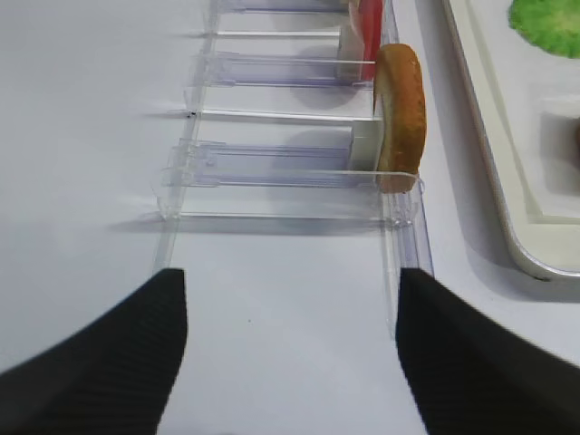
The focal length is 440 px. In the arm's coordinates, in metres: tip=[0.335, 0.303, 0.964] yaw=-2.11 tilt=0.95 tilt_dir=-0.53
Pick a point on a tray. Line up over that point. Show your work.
Tray: pixel (514, 104)
Going straight down, the gripper lands at: (296, 397)
Offset right in the picture ~ 0.189 m
Offset up in the picture ~ 0.227 m
Picture right, in the arm's axes = (cos(yaw), sin(yaw)) = (cos(-2.11), sin(-2.11)) = (-0.513, -0.858)
Picture up, in the arm's axes = (-sin(yaw), cos(yaw)) = (0.858, -0.513)
Move = offset right * picture right + offset up * picture up = 0.189 * (-0.513, -0.858) + 0.227 * (0.858, -0.513) = (0.098, -0.279) m
Goal = tip + move = (0.335, 0.303) + (0.098, -0.279) = (0.433, 0.024) m
Distance to move = sqrt(0.098**2 + (-0.279)**2) = 0.296 m
Lined up to begin with (within 0.02 m)? 0.296 >= 0.02, so no
